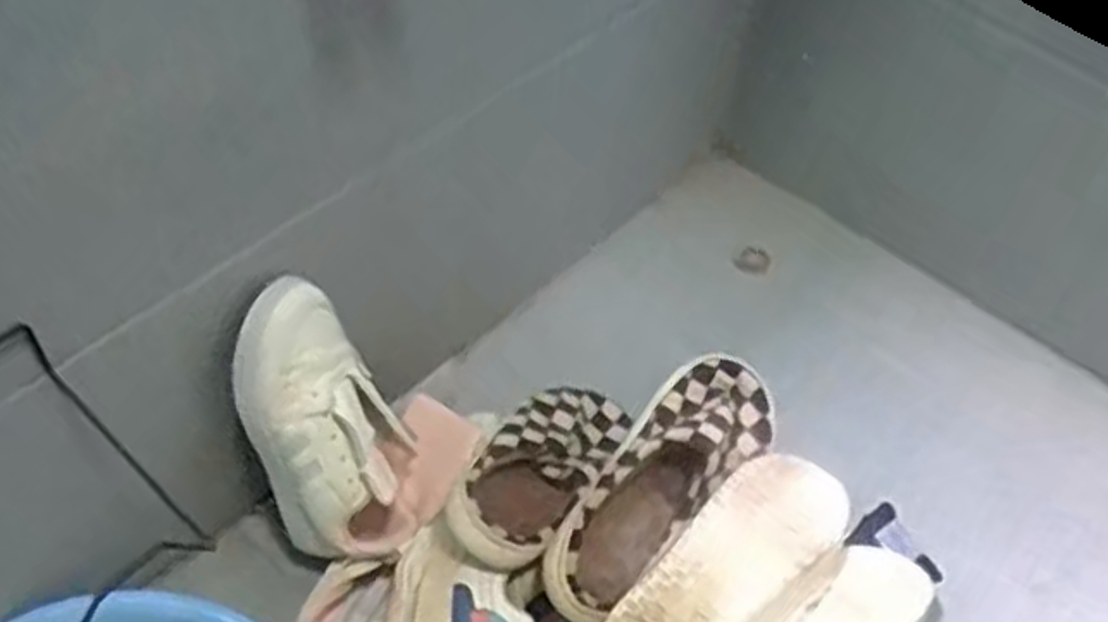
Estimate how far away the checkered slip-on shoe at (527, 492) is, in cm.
92.1
